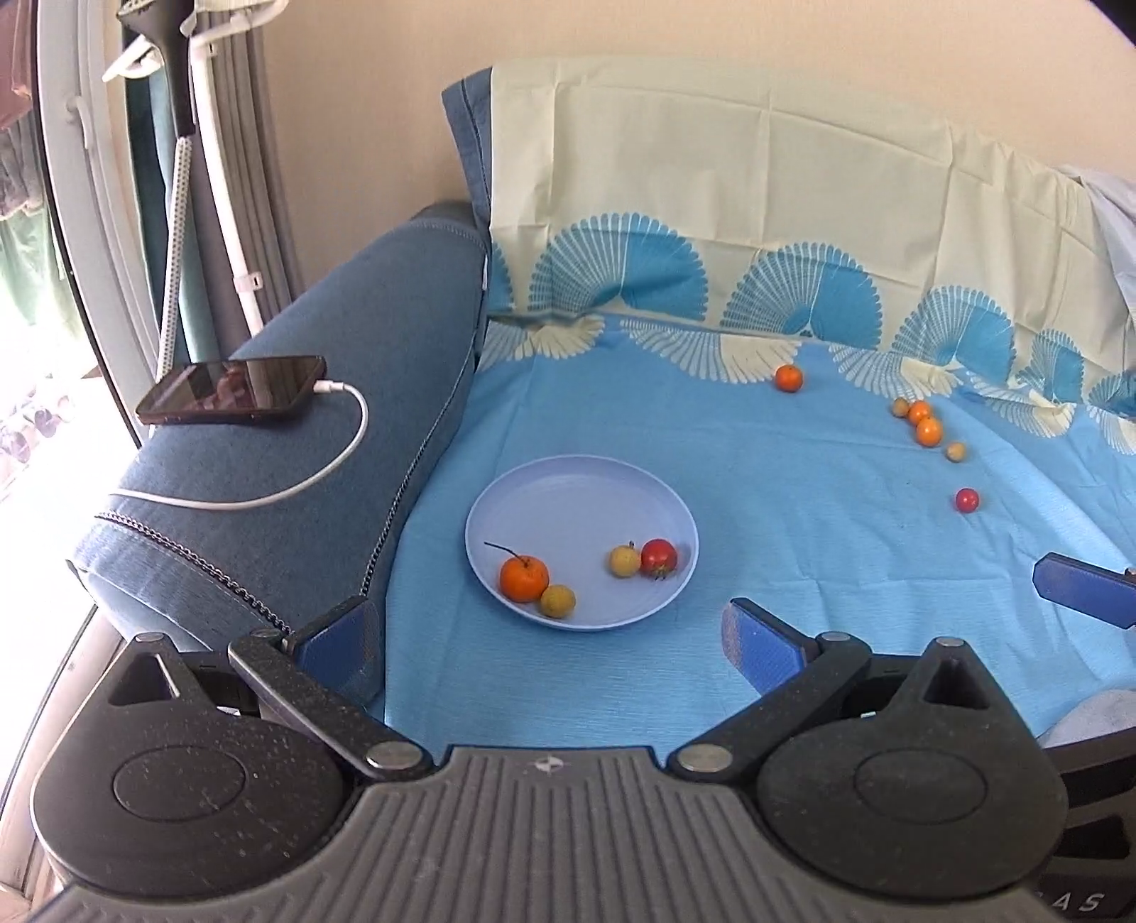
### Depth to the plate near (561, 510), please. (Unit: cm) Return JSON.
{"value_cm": 48.7}

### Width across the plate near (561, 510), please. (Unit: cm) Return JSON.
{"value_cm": 19.8}

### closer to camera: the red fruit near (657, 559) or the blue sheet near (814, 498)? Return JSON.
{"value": "red fruit"}

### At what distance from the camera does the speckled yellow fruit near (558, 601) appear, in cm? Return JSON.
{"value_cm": 39.9}

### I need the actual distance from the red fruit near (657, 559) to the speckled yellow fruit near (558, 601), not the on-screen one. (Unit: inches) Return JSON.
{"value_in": 3.6}

